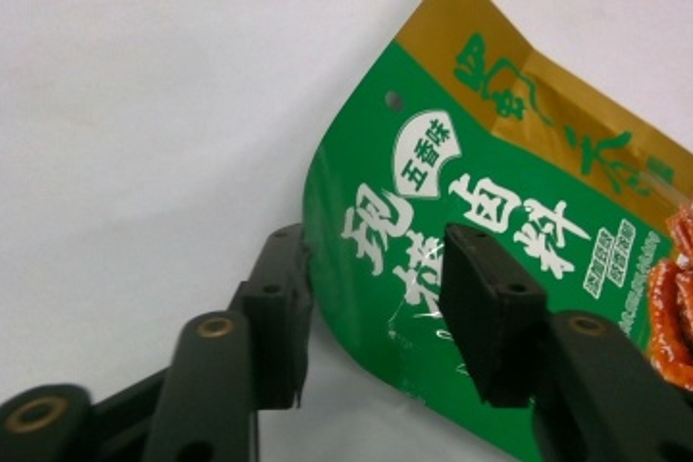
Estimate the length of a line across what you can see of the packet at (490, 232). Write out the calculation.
Physical size ≈ 13.1 cm
Endpoints: (336, 117), (645, 348)
Apparent size = sqrt((645 - 336)^2 + (348 - 117)^2) = 386 px
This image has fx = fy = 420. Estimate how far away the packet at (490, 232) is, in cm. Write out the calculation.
Distance from the camera = focal length * physical size / apparent size = 420 * 13.1 / 386 = 14.3 cm
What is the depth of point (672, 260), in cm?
15.6
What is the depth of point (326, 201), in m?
0.109
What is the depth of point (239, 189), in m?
0.135
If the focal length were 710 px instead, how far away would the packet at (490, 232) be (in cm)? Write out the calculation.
Distance from the camera = focal length * physical size / apparent size = 710 * 13.1 / 386 = 24.1 cm
